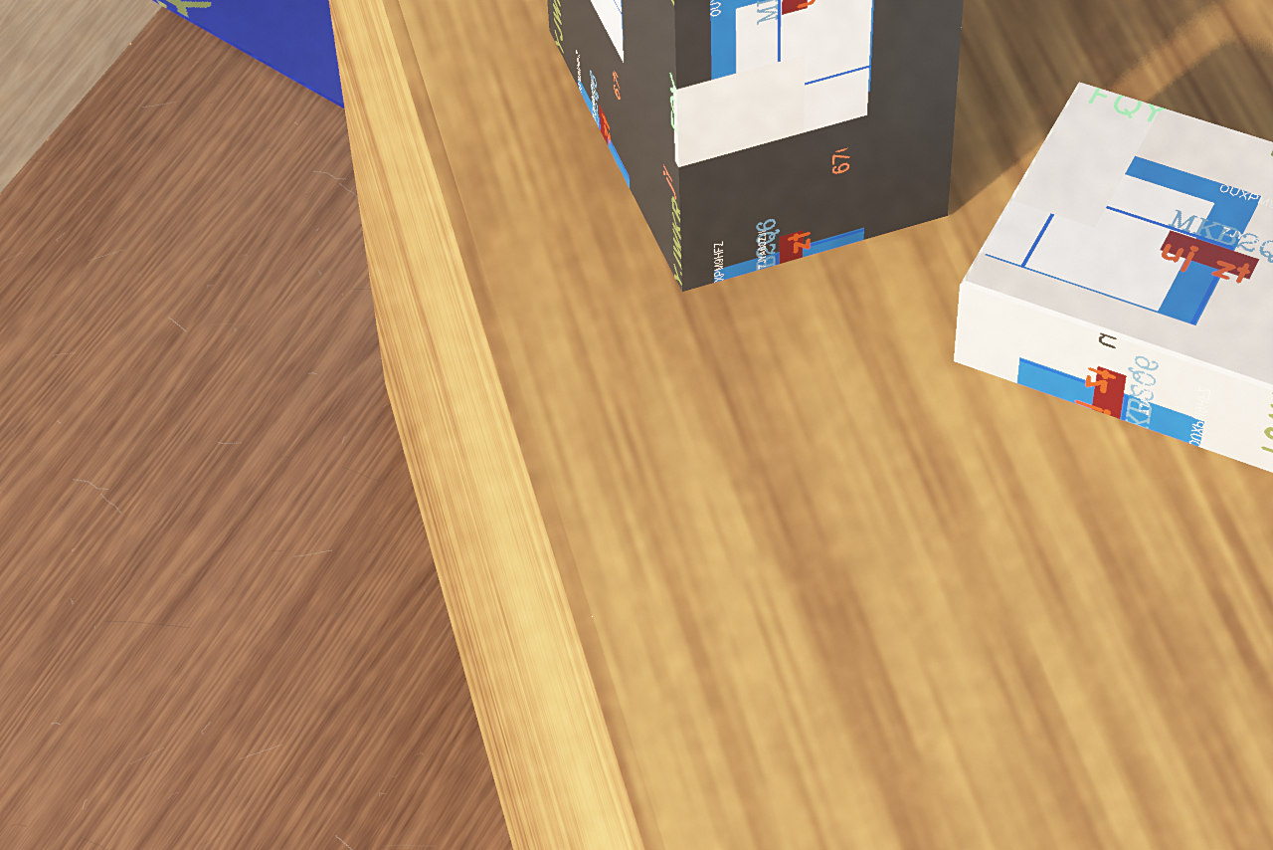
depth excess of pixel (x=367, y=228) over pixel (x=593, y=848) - 0.303 meters
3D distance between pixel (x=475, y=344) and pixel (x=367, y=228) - 0.296 meters
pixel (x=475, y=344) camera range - 0.692 meters
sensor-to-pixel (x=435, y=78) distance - 0.720 meters
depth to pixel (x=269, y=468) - 1.044 meters
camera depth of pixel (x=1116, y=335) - 0.623 meters
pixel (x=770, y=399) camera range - 0.649 meters
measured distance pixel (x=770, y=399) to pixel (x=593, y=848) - 0.115 meters
